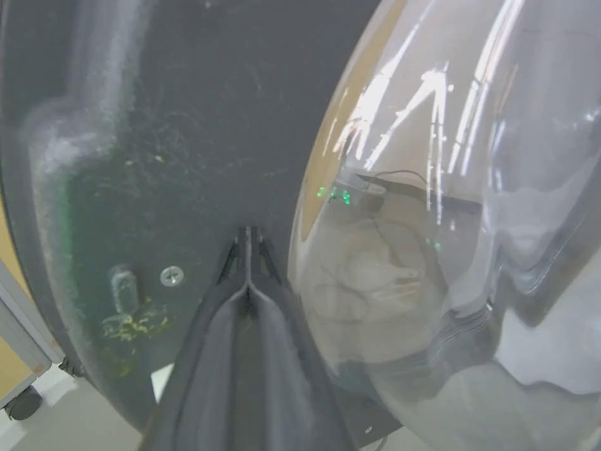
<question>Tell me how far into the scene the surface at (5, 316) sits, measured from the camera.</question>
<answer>Close to 39.8cm.</answer>
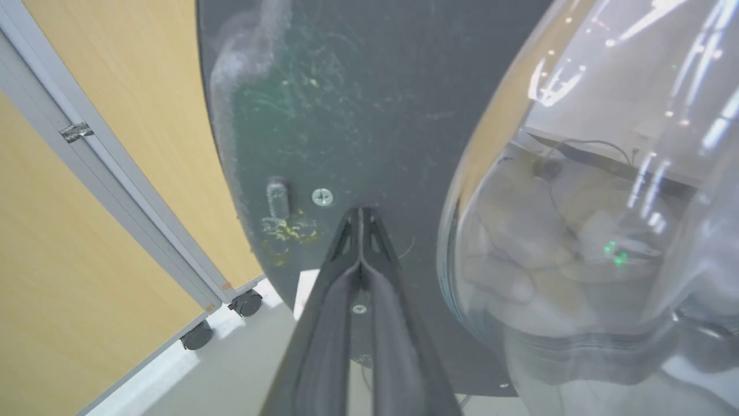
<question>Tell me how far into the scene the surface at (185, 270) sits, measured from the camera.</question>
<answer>Close to 43.7cm.</answer>
